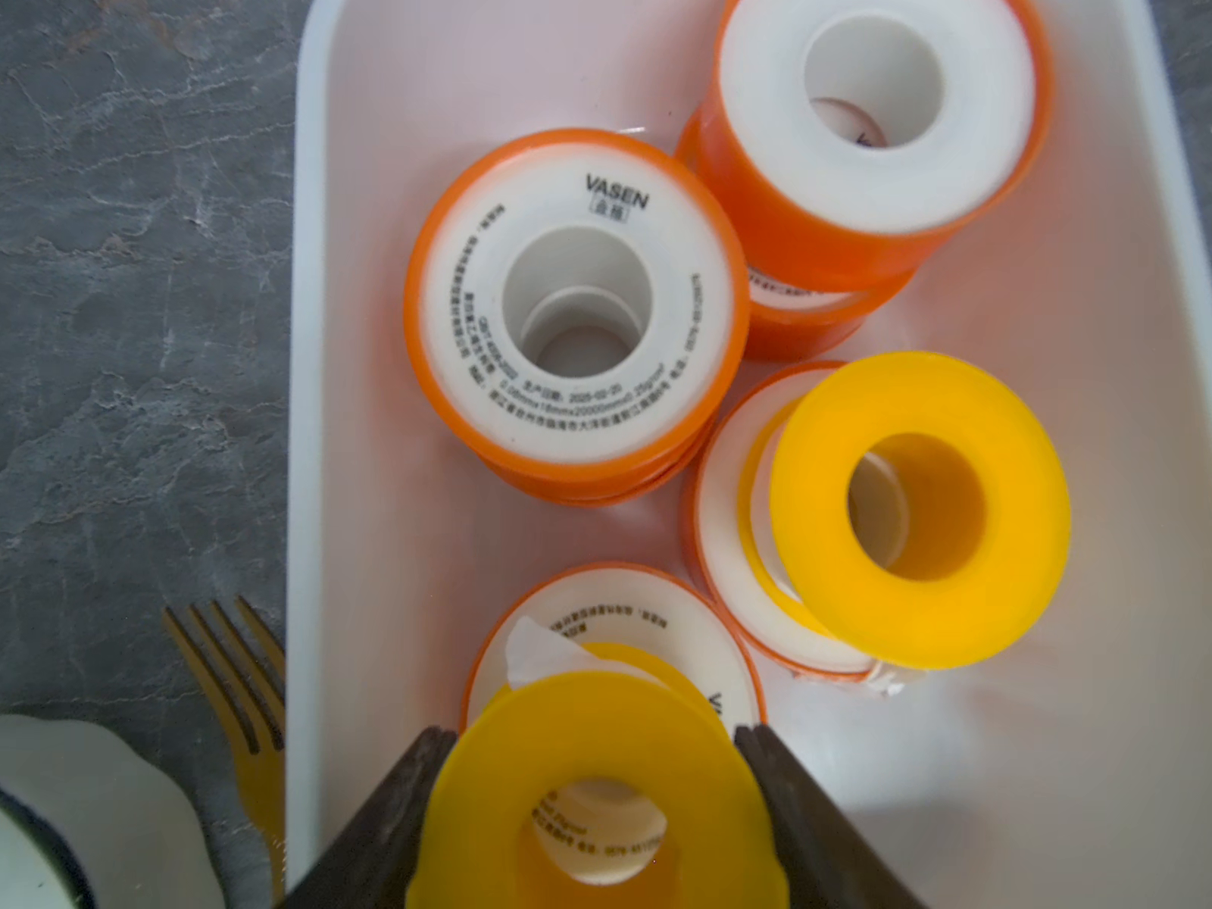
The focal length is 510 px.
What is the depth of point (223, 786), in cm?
14.3
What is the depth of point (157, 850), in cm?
11.8
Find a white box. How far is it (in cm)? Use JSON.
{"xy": [1090, 771], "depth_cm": 10.8}
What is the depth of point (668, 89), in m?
0.145
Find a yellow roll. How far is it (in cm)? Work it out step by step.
Pixel: (938, 610)
Endpoints: (774, 531), (1067, 489)
Size in the image = sqrt((1067 - 774)^2 + (531 - 489)^2) = 296 px
Real size ≈ 5.7 cm
Depth = focal length * real size / size in the image = 510 * 5.7 / 296 = 9.8 cm
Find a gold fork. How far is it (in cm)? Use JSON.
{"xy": [251, 714], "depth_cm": 14.2}
